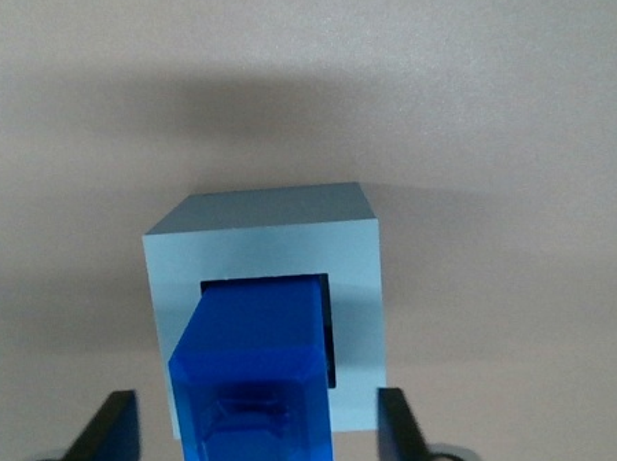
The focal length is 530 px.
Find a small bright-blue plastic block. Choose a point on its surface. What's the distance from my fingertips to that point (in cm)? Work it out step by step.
Where the fingertips would meet: at (261, 395), depth: about 15.5 cm
Small bright-blue plastic block: at (248, 364), depth: about 15.1 cm
Ahead = object depth - fingertip depth = 15.1 - 15.5 = -0.4 cm
Right of the fingertips: about -0.4 cm
Down from the fingertips: about -1.0 cm
Distance = sqrt(ahead^2 + right^2 + down^2) = sqrt((-0.4)^2 + (-0.4)^2 + (-1.0)^2) = 1.1 cm
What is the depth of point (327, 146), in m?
0.270
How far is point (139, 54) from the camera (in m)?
0.263
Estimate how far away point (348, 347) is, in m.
0.211
